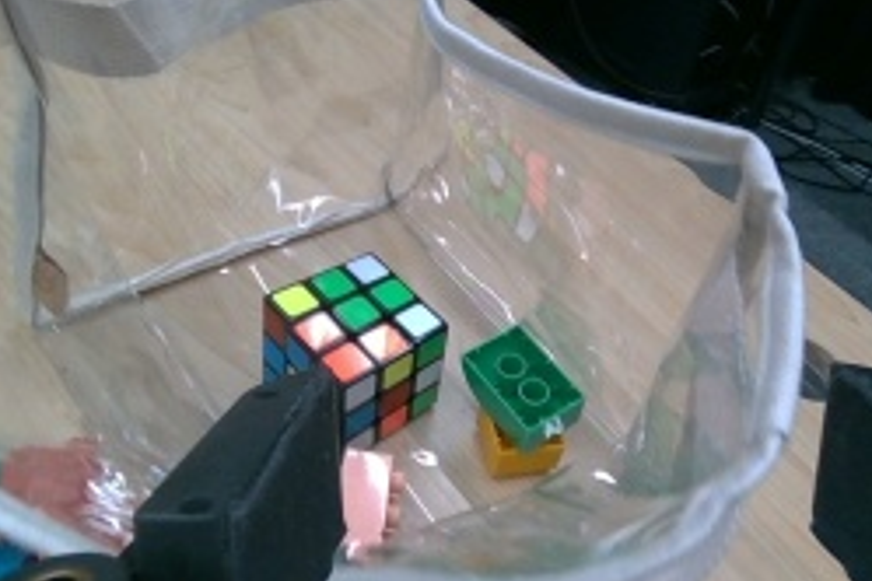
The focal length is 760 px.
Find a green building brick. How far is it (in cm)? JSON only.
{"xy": [523, 376], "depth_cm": 32.8}
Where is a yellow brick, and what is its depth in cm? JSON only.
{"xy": [516, 453], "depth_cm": 32.8}
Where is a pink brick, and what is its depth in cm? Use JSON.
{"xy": [372, 502], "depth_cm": 29.4}
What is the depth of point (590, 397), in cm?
38.5
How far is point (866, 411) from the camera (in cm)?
8.9
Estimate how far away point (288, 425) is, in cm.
8.2
